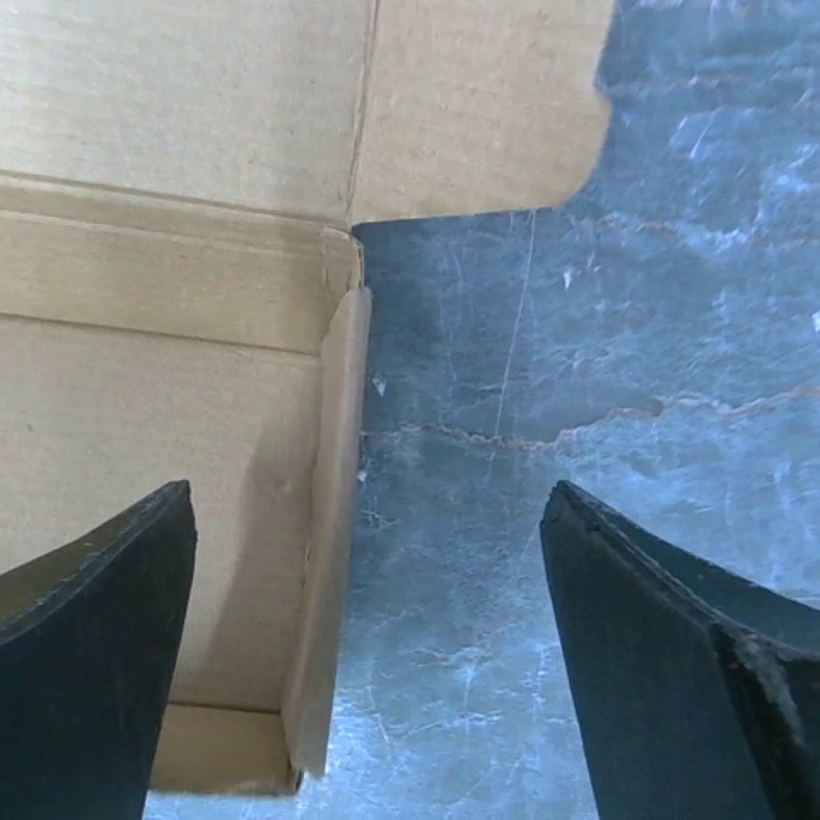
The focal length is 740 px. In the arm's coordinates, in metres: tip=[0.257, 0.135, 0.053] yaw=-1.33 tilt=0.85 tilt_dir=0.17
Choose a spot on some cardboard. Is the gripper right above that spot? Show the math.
Cardboard: pixel (14, 298)
Going straight down, the gripper lands at: (355, 469)
Gap right in the image ≈ -0.084 m
Gap up in the image ≈ 0.043 m
Image right, in the arm's axes = (cos(yaw), sin(yaw)) = (cos(-1.33), sin(-1.33)) = (0.238, -0.971)
Image up, in the arm's axes = (-sin(yaw), cos(yaw)) = (0.971, 0.238)
Move = gap right · image right + gap up · image up = -0.084 · (0.238, -0.971) + 0.043 · (0.971, 0.238) = (0.022, 0.092) m
Target = tip + move = (0.257, 0.135) + (0.022, 0.092) = (0.279, 0.227) m
Distance to move = √(0.022² + 0.092²) = 0.095 m
Lined up (within 0.02 m)? 0.095 ≥ 0.02, so no
